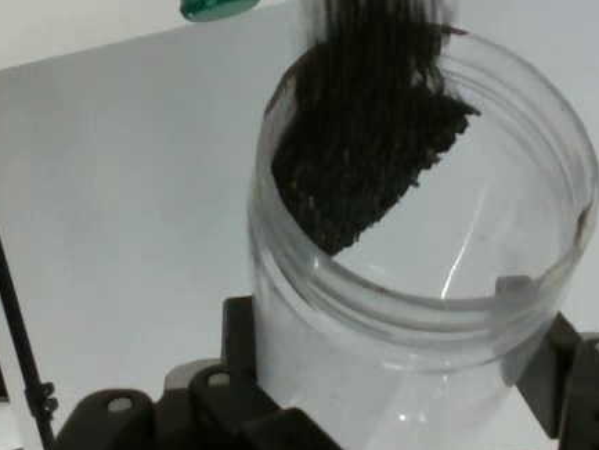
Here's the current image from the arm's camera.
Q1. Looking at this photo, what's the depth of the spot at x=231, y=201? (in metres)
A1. 1.069 metres

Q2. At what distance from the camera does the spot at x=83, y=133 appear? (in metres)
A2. 1.069 metres

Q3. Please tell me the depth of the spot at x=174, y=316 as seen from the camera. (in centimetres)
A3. 109.0 centimetres

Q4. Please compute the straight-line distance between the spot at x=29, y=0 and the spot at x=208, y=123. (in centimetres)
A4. 45.7 centimetres

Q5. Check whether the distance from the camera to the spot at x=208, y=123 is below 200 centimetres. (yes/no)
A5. Yes

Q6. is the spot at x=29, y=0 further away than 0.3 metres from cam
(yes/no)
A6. Yes

